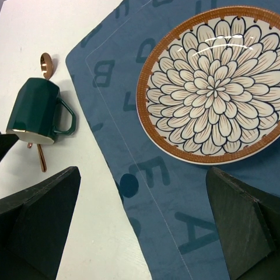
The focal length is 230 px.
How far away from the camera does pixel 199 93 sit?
309 mm

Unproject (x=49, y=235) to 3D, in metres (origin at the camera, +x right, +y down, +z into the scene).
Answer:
(-0.041, 0.044, 0.104)

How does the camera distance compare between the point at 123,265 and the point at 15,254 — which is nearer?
the point at 15,254

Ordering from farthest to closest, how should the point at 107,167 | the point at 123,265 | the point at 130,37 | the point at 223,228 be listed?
1. the point at 130,37
2. the point at 107,167
3. the point at 123,265
4. the point at 223,228

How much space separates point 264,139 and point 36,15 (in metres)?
0.64

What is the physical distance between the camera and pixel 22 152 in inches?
19.25

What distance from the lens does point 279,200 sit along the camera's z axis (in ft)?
0.29

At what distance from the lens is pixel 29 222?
0.09 metres

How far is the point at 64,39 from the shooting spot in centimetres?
50.9

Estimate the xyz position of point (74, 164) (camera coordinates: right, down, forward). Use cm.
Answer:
(-11.4, 4.3, 40.3)

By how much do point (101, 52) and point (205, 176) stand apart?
30.2 cm

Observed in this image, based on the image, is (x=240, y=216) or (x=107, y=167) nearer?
(x=240, y=216)

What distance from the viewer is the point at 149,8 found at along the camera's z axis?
40.2 cm

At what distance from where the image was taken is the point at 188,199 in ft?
0.94

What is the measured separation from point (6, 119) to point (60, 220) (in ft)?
1.72

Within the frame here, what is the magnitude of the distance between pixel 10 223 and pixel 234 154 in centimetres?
22.7

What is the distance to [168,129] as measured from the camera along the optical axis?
1.018 feet
